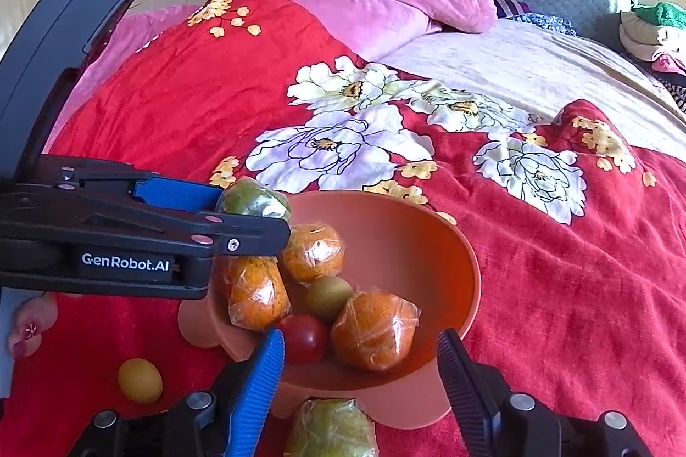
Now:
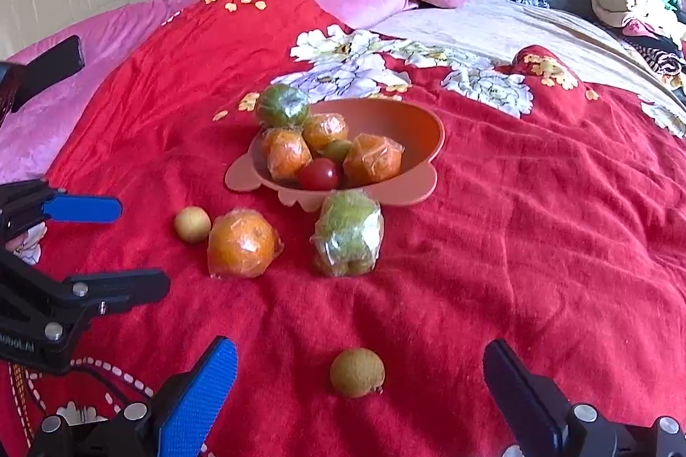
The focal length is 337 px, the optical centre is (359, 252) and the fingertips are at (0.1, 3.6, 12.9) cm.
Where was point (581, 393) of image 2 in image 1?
out of view
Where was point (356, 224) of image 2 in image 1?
out of view
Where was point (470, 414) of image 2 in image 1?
out of view
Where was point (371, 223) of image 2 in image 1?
out of view
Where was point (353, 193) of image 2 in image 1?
[339, 413]
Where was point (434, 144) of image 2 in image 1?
[464, 309]
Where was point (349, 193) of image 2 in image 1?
[333, 415]
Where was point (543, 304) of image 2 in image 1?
out of view
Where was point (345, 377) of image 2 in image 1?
out of view
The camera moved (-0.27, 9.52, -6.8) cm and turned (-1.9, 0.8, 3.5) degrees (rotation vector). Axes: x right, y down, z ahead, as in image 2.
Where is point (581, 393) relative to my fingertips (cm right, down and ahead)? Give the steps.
Match in image 1: out of view, so can't triangulate
Depth ~ 11.3 cm
Right of the camera ~ 9.6 cm
Down from the camera ~ 6.1 cm
Offset = (right, down, depth) - fingertips = (9.6, 6.1, 11.3) - (0.1, 3.6, 12.9) = (9.5, 2.5, -1.6) cm
If I closed now, would that point be between the fingertips? no
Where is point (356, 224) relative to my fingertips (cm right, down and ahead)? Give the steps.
Match in image 1: out of view, so can't triangulate
Depth ~ 17.8 cm
Right of the camera = (x - centre x) * depth / focal length = (356 - 359) * 17.8 / 337 = -0.2 cm
Down from the camera = (y - centre y) * depth / focal length = (224 - 252) * 17.8 / 337 = -1.5 cm
Offset = (right, down, depth) - fingertips = (-0.2, -1.5, 17.8) - (0.1, 3.6, 12.9) = (-0.3, -5.1, 4.9) cm
If I closed now, would that point be between the fingertips? no
